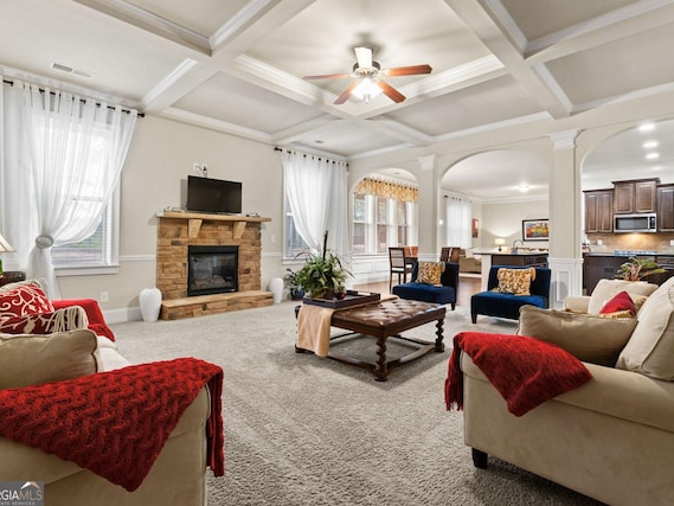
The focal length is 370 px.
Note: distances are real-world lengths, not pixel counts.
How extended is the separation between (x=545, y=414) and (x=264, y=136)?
222 inches

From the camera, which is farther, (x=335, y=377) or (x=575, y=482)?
(x=335, y=377)

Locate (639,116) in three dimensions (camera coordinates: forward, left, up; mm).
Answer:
(4097, -3444, 1552)

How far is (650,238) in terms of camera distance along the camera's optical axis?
311 inches

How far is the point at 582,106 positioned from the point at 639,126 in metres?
0.66

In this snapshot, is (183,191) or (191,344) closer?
(191,344)

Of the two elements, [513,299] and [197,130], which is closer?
[513,299]

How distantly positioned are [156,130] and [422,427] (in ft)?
16.0

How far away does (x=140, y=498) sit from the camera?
1.10 meters

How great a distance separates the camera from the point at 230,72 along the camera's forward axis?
360 centimetres

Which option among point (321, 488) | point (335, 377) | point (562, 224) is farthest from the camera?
point (562, 224)

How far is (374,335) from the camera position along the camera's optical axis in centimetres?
282

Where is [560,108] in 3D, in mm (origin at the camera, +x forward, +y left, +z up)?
(4309, -2668, 1720)

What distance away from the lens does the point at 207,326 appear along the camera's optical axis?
4.46 m

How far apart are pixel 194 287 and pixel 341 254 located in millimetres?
2857

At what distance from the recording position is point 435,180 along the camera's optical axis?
6.04 meters

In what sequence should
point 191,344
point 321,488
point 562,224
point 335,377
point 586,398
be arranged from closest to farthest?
point 586,398, point 321,488, point 335,377, point 191,344, point 562,224

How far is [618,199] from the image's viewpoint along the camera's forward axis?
810 centimetres

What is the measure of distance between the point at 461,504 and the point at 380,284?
24.6 feet

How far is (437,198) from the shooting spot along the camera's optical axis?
19.9 feet

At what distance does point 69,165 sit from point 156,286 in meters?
1.77

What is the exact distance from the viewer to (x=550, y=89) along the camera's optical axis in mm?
3816

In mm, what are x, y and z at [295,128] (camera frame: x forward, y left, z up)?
(5616, 623, 1885)
